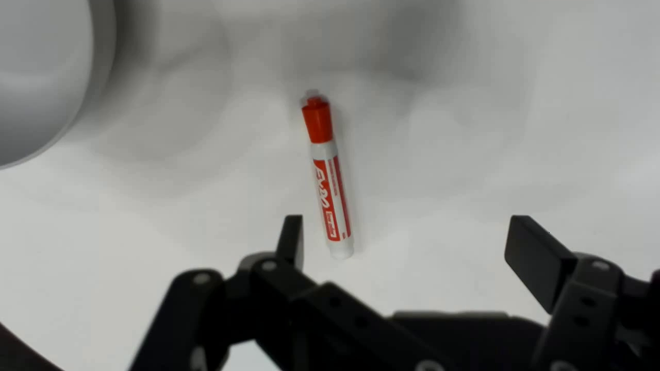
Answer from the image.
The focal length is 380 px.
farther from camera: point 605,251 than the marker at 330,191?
Yes.
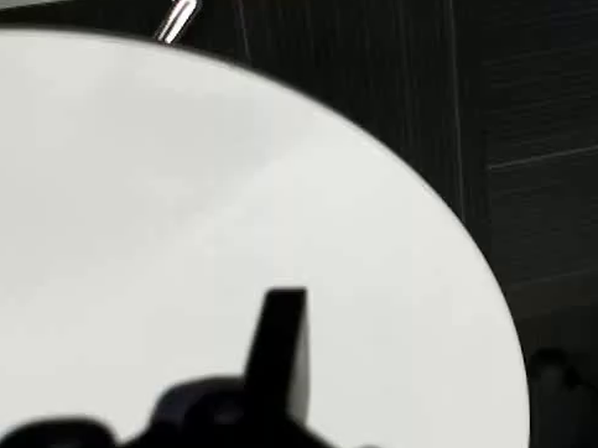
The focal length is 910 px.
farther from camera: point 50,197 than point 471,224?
No.
